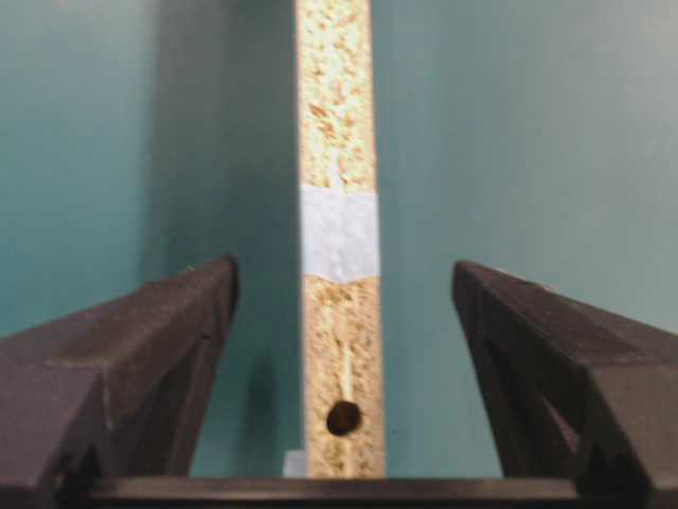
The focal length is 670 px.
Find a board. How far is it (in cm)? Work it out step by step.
Pixel: (340, 160)
Opposite edges: (301, 239), (378, 237)
Span in the image = sqrt((378 - 301)^2 + (239 - 237)^2) = 77 px
Real span: about 1.3 cm
Depth = focal length * real span / span in the image = 670 * 1.3 / 77 = 11.3 cm
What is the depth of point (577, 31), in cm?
16.4
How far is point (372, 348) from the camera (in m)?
0.109
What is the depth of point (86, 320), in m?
0.094
